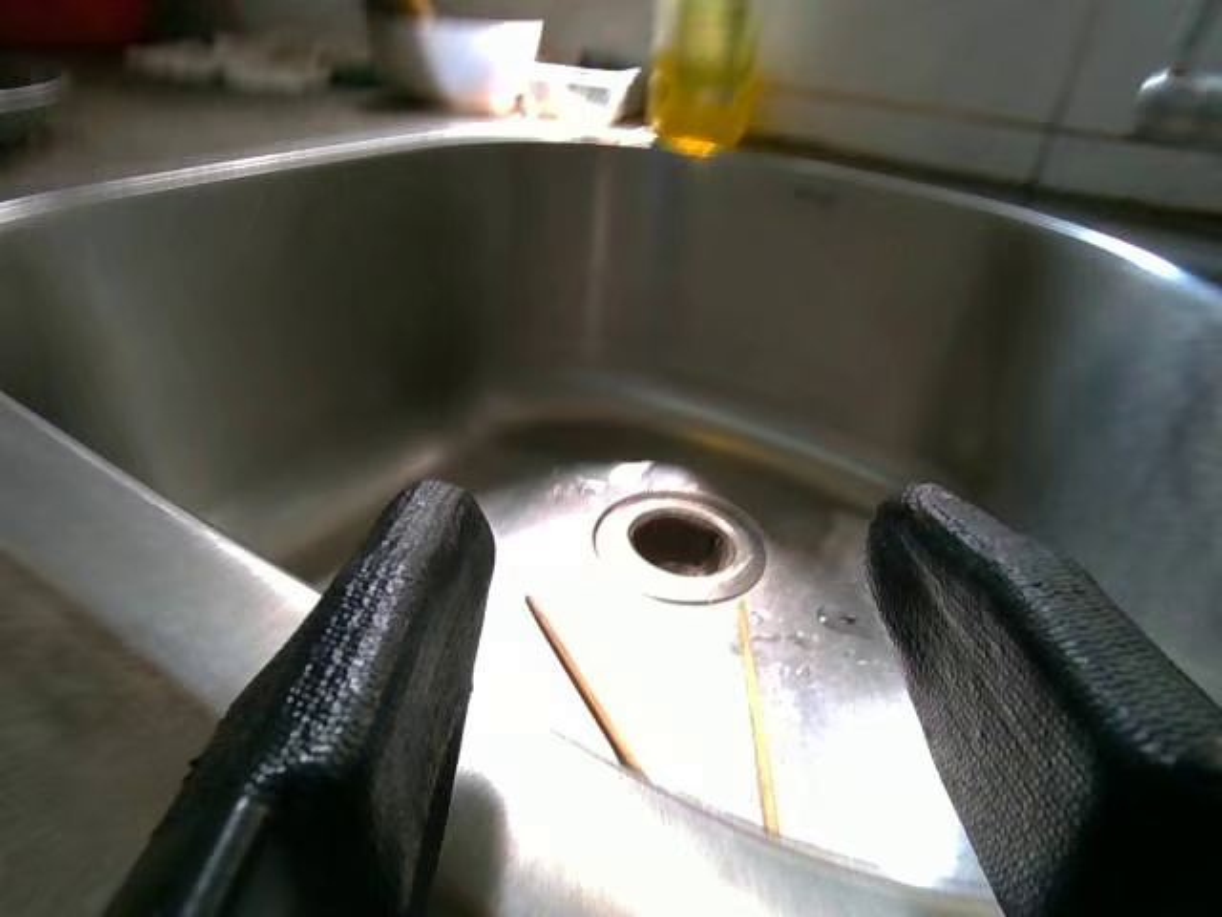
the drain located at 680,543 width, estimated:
4.0 inches
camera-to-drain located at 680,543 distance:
18.8 inches
